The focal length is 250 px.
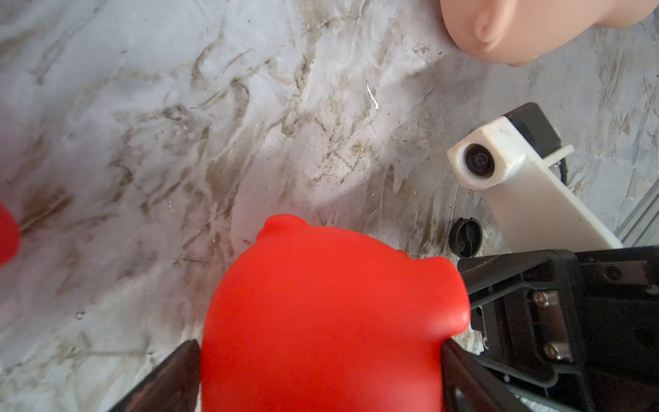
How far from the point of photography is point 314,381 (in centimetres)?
7.6

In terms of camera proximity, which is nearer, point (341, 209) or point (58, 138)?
point (58, 138)

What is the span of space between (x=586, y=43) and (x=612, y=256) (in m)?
0.306

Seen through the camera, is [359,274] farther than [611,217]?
No

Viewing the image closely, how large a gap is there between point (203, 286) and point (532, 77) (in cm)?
33.7

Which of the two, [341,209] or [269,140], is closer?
[269,140]

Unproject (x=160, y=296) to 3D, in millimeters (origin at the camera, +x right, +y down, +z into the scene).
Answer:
(-91, 46, 130)

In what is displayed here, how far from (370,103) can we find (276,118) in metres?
0.069

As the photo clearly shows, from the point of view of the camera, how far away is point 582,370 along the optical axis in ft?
0.350

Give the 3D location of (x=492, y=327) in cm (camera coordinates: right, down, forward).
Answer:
(8.6, 6.0, 13.4)

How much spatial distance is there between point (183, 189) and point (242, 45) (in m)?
0.081

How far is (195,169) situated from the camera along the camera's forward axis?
132mm

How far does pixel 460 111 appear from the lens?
0.217 meters

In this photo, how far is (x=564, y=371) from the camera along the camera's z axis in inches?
4.23

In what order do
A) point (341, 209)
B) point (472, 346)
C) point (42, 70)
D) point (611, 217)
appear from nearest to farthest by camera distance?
point (42, 70) → point (341, 209) → point (472, 346) → point (611, 217)

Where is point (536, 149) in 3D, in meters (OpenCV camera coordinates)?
(0.114, -0.029, 0.143)

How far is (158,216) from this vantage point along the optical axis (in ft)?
0.415

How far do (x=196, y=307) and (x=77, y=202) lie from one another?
0.075m

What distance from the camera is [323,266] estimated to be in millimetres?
88

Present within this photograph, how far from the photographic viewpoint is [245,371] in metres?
0.077

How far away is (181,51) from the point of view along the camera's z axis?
0.126m

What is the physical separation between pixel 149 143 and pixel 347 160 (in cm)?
11.5

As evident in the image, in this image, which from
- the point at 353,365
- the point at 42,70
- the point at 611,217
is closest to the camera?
the point at 353,365
